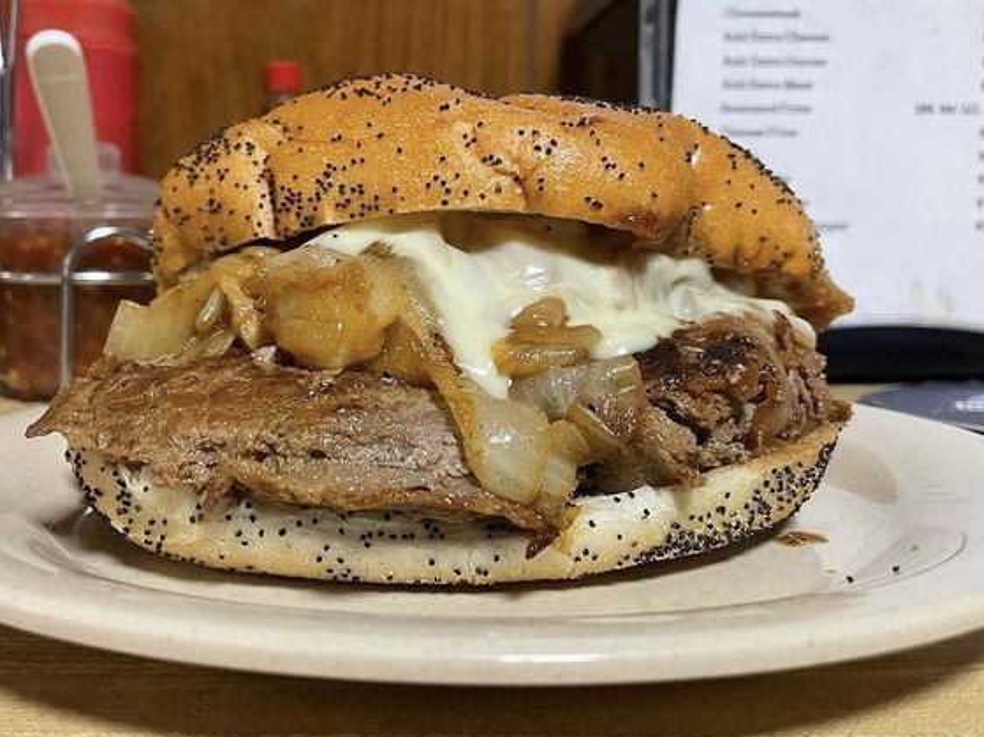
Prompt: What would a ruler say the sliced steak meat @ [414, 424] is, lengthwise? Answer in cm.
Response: 13.7cm

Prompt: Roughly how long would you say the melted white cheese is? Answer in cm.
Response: 9.2cm

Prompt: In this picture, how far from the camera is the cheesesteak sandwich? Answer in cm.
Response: 27.1cm

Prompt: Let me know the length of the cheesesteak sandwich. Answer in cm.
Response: 14.0cm

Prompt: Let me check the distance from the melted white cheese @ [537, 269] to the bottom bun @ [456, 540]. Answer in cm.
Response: 5.7cm

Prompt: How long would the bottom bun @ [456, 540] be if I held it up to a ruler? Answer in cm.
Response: 11.5cm

